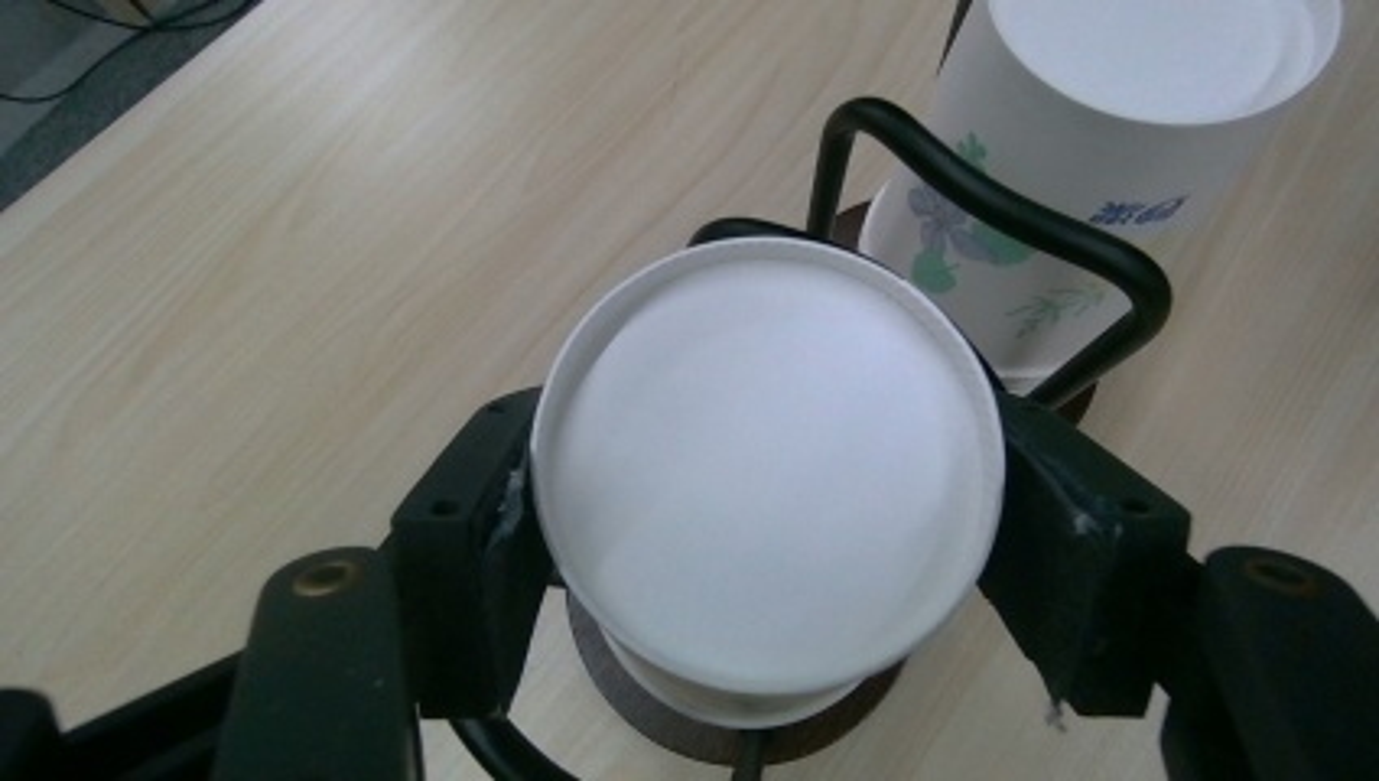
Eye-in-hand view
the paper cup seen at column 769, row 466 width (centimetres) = 5
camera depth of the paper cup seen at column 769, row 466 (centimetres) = 8
